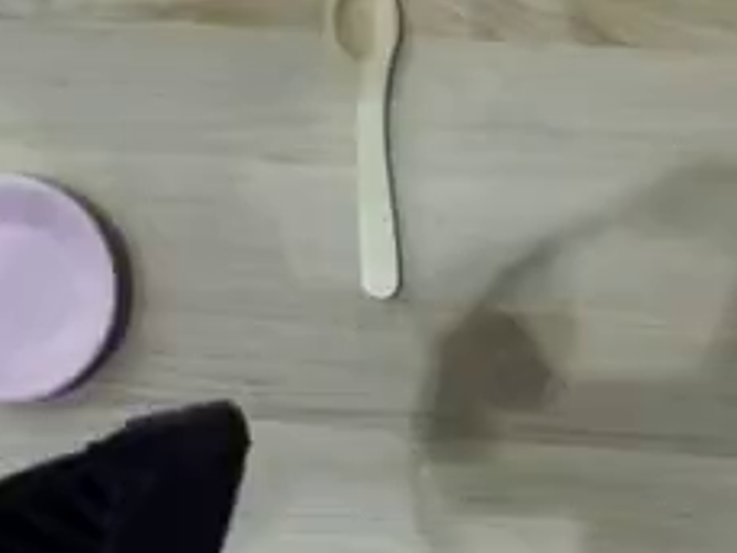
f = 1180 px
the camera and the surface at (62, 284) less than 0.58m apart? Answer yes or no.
yes

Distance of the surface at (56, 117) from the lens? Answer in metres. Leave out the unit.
0.43

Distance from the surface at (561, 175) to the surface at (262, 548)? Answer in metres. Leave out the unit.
0.17

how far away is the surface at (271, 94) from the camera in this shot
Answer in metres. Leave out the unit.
0.42

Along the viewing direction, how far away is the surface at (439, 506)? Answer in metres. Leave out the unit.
0.41

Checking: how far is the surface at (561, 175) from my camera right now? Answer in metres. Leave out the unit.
0.40

